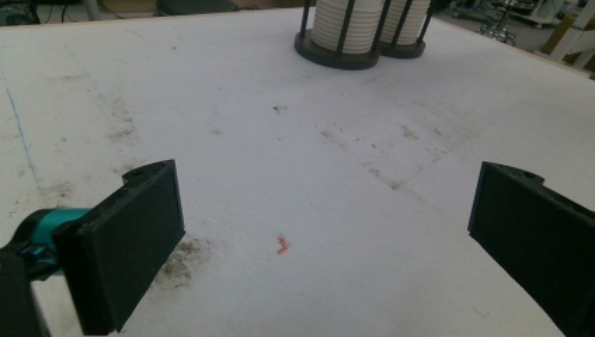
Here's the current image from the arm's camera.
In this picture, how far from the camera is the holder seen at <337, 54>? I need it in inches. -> 13.5 in
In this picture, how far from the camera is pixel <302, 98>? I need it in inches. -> 11.2 in
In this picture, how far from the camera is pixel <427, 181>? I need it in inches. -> 8.6 in
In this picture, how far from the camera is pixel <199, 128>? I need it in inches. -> 8.9 in
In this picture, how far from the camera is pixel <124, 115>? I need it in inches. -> 8.9 in
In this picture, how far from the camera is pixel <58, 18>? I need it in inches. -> 59.8 in
